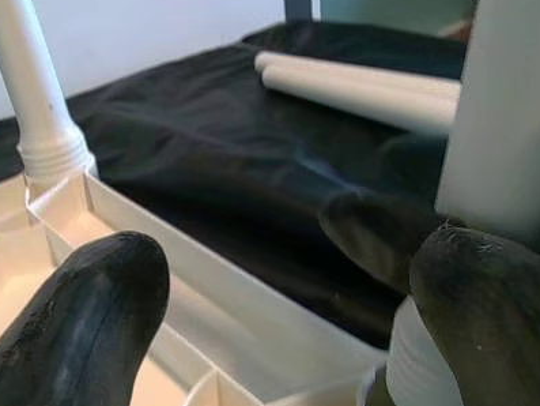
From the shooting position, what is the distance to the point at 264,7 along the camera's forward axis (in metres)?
0.894

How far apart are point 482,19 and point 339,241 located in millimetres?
81

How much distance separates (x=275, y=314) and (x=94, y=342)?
0.630ft

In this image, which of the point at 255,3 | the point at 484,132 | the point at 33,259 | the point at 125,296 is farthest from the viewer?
the point at 255,3

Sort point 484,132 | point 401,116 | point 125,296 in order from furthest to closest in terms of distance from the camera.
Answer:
1. point 401,116
2. point 484,132
3. point 125,296

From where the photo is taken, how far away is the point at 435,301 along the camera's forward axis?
0.300 feet

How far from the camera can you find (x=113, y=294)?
78 millimetres

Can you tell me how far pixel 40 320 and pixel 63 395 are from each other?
0.038ft

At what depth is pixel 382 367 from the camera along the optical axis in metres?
0.197

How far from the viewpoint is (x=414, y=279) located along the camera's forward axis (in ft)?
0.338

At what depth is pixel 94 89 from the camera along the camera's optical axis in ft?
2.270

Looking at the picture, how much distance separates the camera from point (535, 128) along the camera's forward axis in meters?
0.126

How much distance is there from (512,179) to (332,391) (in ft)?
0.393

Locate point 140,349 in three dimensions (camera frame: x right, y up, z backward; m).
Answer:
(-0.020, -0.022, -0.084)

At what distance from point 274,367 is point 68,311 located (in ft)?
0.636

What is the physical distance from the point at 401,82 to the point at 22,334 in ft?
1.495

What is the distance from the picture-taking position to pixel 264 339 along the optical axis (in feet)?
0.861

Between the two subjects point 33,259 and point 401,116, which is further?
point 401,116

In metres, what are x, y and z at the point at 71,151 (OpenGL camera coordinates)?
(-0.130, 0.034, -0.360)

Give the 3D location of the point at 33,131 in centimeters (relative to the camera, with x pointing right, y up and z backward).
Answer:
(-15.1, 4.6, -35.0)

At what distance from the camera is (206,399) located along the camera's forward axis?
0.232 metres

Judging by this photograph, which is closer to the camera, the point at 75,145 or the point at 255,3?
the point at 75,145

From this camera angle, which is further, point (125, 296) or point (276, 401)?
point (276, 401)
